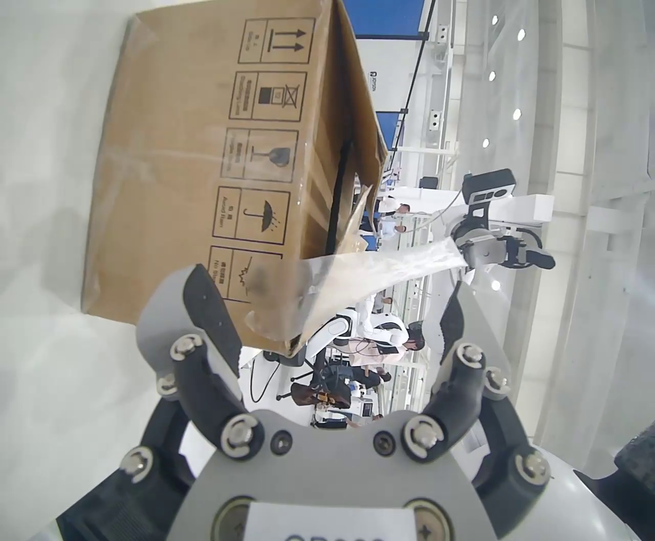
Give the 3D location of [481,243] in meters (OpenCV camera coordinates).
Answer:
(0.225, -0.041, 0.372)

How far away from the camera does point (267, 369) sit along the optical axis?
2194 millimetres

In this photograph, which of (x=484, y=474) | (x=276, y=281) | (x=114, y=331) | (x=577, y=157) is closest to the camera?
(x=484, y=474)

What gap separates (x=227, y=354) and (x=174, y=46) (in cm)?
21.0

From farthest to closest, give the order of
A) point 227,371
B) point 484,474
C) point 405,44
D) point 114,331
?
point 405,44 → point 114,331 → point 227,371 → point 484,474

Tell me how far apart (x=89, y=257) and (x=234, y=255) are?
110mm

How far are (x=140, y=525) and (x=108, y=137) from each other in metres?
0.220

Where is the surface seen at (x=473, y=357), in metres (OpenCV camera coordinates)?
(0.045, 0.029, 0.079)

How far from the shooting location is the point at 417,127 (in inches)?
221.58

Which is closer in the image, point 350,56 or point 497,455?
point 497,455

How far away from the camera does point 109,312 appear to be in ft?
0.516

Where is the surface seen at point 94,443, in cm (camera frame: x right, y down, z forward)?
(-19.3, 13.9, 17.9)

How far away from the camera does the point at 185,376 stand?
0.069m

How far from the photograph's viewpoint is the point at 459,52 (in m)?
5.184

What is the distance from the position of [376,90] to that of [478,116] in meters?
3.756

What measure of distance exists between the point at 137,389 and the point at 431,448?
0.920ft

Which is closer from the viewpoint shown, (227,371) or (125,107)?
(227,371)

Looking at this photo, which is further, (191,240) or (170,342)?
(191,240)

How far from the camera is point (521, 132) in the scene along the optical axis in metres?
4.709

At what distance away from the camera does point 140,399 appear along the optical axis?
0.749 feet

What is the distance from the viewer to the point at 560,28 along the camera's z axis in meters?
3.692

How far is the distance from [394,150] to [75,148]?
5296 mm

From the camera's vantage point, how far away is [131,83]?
16.0 cm
